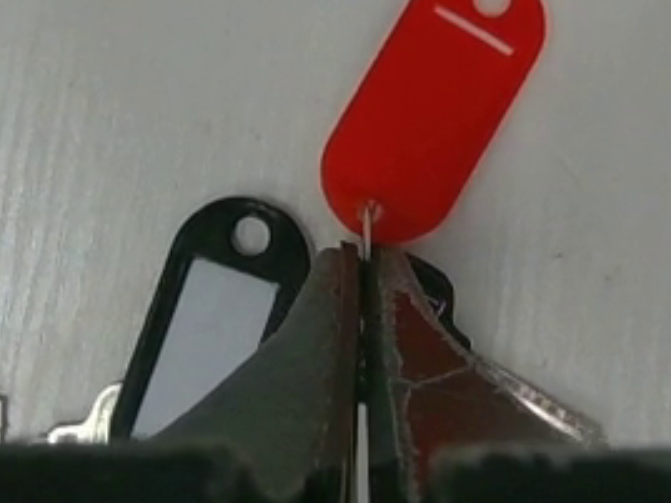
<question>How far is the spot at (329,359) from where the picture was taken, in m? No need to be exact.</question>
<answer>About 0.10 m from the camera.</answer>
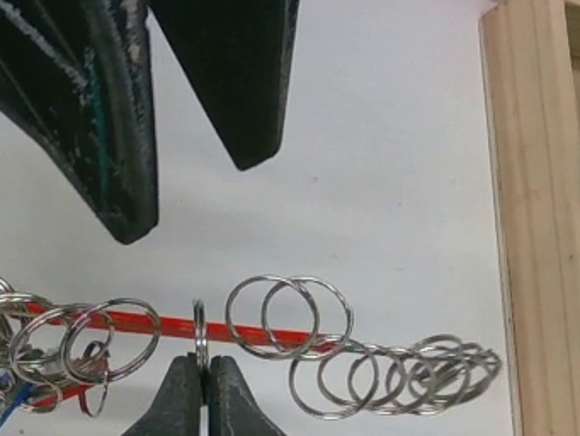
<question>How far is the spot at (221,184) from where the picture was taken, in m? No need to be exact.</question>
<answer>About 0.34 m from the camera.</answer>
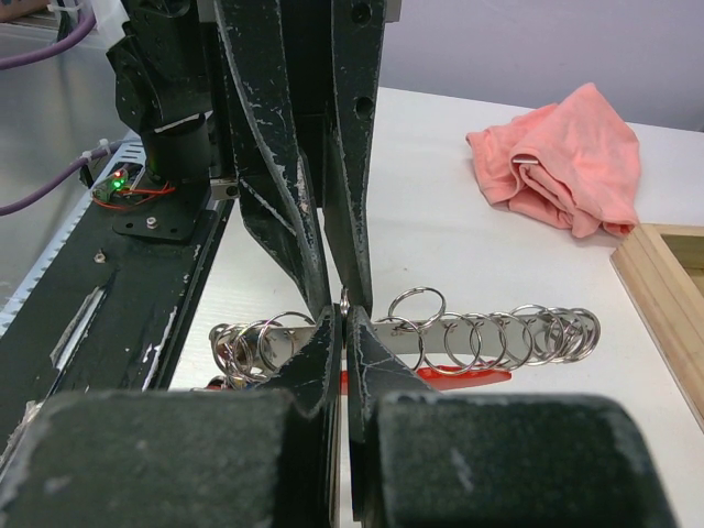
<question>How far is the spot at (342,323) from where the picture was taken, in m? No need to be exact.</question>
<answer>About 0.13 m from the camera.</answer>
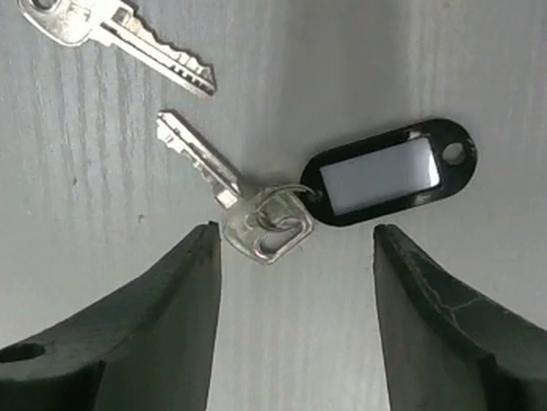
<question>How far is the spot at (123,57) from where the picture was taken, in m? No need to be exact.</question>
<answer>About 0.15 m from the camera.</answer>
